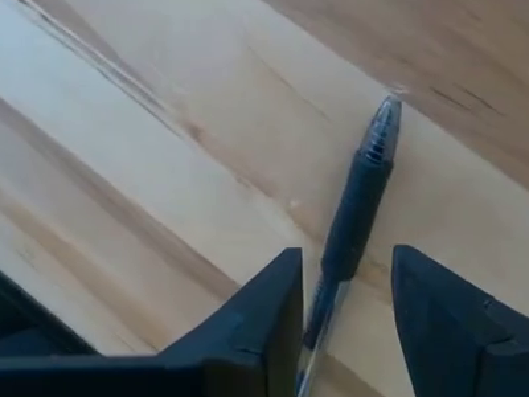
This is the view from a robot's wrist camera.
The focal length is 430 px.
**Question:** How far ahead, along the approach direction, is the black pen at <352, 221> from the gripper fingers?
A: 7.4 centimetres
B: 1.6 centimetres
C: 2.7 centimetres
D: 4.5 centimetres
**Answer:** B: 1.6 centimetres

